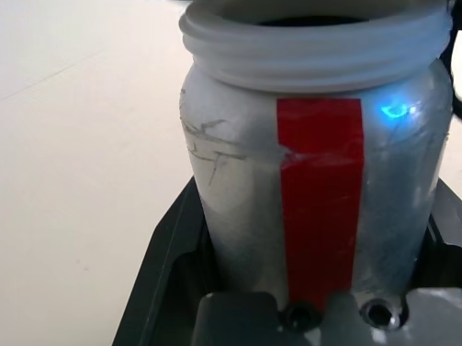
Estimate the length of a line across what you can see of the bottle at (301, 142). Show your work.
Real size: about 5.3 cm
Edge pixels: (186, 142), (444, 142)
Size in the image = 444 - 186 = 258 px
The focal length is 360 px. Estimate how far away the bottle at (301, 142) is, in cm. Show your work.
Depth = focal length * real size / size in the image = 360 * 5.3 / 258 = 7.4 cm
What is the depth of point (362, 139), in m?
0.065
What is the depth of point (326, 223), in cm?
7.3
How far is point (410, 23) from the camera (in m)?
0.063
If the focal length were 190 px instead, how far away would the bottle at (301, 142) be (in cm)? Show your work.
Depth = focal length * real size / size in the image = 190 * 5.3 / 258 = 3.9 cm
